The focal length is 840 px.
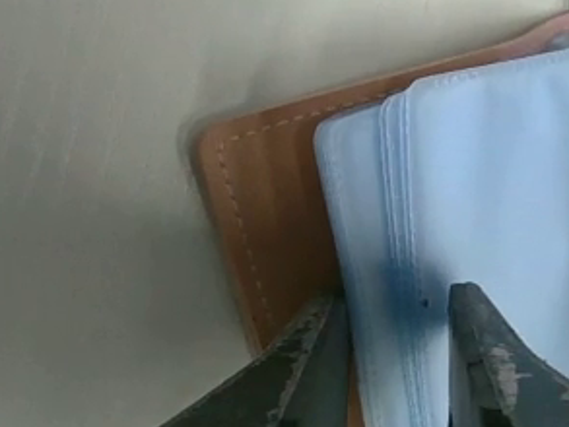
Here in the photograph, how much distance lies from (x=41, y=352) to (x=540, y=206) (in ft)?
0.307

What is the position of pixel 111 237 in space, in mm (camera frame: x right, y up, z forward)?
(-26, -4, 137)

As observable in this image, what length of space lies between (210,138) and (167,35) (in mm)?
18

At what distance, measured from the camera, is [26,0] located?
12.8 centimetres

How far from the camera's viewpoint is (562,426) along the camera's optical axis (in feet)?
0.267

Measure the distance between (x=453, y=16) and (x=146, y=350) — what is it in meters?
0.083

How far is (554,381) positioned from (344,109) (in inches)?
2.69

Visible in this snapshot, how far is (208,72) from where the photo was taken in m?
0.141

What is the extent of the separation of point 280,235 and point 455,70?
1.85 inches

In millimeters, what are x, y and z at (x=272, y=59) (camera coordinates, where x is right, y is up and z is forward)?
(-1, 26, 145)

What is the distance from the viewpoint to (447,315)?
0.138 meters

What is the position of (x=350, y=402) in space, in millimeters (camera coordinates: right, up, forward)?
(12, -34, 152)

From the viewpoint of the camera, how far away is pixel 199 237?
0.470 feet

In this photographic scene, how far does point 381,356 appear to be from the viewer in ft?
0.490

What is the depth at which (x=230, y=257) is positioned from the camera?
0.144 m

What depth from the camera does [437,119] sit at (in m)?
0.146

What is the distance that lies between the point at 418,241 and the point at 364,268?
0.011m

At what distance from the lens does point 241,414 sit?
0.090 m
